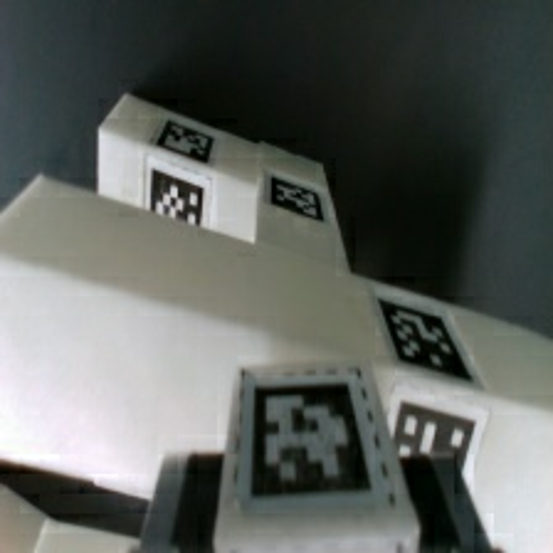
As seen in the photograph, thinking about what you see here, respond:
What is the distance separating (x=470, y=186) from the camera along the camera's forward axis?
0.190 meters

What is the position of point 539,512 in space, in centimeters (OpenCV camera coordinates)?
(6.9, 3.6, 10.4)

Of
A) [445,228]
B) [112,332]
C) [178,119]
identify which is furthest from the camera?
[445,228]

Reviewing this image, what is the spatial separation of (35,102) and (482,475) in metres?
0.191

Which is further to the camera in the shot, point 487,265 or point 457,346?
point 487,265

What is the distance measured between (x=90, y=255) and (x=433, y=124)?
151 mm

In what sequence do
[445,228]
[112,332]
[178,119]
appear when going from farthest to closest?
[445,228]
[178,119]
[112,332]

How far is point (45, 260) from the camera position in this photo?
0.287 feet

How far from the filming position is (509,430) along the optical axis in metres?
0.098

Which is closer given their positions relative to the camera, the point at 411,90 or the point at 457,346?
the point at 457,346

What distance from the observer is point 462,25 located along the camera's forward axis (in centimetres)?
17.2

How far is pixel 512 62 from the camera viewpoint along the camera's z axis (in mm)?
177

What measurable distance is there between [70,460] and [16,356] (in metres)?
0.019

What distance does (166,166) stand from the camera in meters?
0.150

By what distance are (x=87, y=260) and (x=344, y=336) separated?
0.204ft

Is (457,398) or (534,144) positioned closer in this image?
(457,398)

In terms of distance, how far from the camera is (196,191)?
153 mm

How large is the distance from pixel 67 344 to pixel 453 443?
0.093m

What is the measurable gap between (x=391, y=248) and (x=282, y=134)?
6.4 centimetres

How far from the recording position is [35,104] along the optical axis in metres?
0.175

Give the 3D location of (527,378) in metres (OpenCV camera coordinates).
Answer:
(0.066, 0.016, 0.104)

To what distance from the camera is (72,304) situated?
0.087 metres

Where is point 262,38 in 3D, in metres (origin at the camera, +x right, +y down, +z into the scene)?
(-0.008, -0.058, 0.171)
